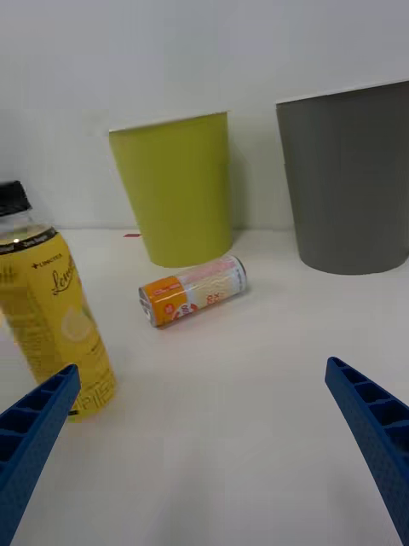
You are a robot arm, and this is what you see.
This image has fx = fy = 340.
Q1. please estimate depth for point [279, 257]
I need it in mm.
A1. 545 millimetres.

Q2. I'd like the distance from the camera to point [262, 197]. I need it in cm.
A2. 64.7 centimetres.

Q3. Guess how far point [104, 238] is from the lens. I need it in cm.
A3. 79.1 centimetres.

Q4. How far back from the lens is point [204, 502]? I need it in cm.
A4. 22.0 centimetres.

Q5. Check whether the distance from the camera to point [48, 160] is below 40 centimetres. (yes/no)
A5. No.

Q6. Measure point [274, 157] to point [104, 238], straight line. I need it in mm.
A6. 429 millimetres.

